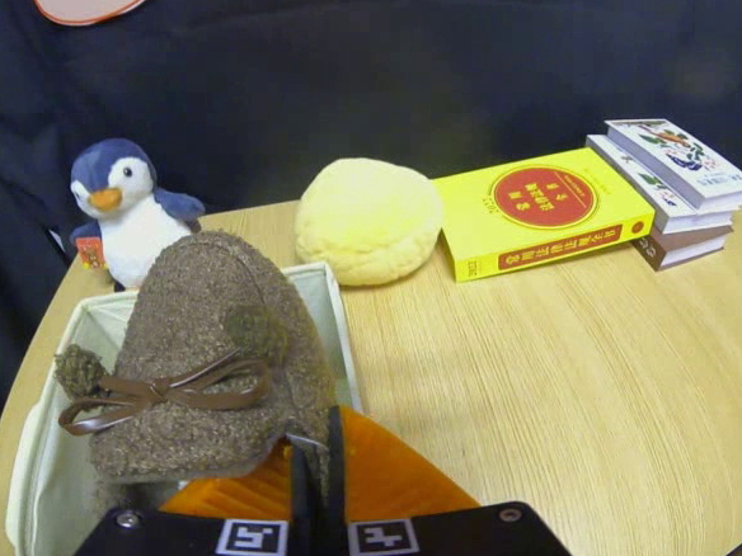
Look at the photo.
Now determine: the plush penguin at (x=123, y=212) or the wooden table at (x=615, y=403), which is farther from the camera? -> the plush penguin
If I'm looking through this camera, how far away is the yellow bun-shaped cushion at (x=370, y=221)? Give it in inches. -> roughly 16.1 in
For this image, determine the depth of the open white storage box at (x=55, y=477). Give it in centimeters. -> roughly 16.6 cm
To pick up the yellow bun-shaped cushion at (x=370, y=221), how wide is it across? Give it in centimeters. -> roughly 15.3 cm
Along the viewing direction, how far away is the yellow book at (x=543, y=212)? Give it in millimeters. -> roughly 440 mm
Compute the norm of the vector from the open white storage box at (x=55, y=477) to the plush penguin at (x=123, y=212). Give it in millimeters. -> roughly 344 mm
